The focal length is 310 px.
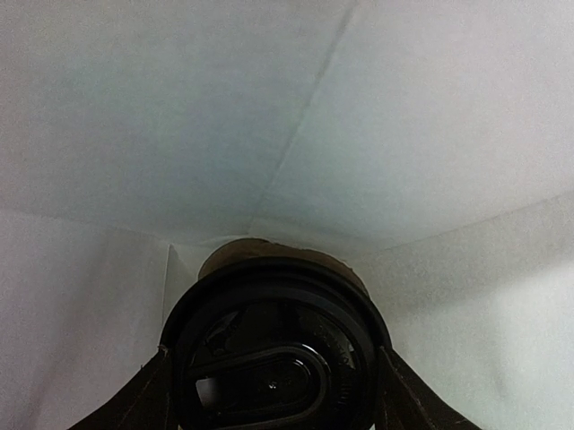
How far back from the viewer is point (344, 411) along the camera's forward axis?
0.084 metres

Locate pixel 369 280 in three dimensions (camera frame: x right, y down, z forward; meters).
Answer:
(0.059, 0.046, 0.189)

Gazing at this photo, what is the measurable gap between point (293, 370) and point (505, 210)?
0.144 meters

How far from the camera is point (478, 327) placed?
13.6 cm

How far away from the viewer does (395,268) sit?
0.180m

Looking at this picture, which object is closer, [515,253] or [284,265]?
[284,265]

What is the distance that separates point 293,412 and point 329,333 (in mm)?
29

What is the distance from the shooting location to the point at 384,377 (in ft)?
0.256

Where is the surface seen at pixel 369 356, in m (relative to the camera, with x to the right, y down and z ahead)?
(0.029, 0.047, 0.088)

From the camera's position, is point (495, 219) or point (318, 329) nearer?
point (318, 329)

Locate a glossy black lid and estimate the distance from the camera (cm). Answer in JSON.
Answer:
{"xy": [270, 377], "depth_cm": 8.8}

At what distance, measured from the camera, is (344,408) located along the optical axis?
0.277ft

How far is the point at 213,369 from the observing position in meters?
0.088

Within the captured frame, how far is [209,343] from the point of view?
0.297 ft

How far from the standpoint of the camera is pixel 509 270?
0.435ft

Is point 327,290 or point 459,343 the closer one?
point 327,290

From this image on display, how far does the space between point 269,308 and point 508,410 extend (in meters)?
0.151

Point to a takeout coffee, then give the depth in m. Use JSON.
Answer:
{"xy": [270, 359], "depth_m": 0.089}

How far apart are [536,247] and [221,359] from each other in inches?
6.51
